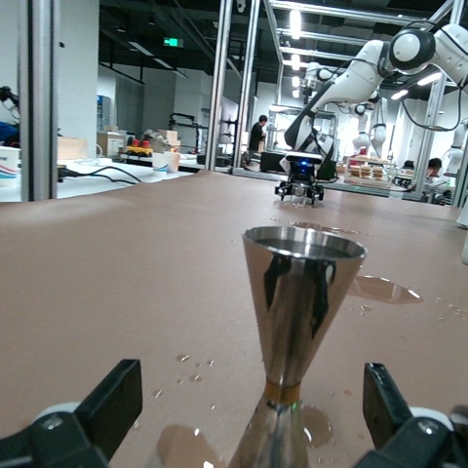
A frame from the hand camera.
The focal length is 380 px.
please estimate depth for the jigger

~0.133 m

The jigger, relative to the gripper: left side or right side?

right

camera view, up or down, to get the fingers pointed at the jigger

up

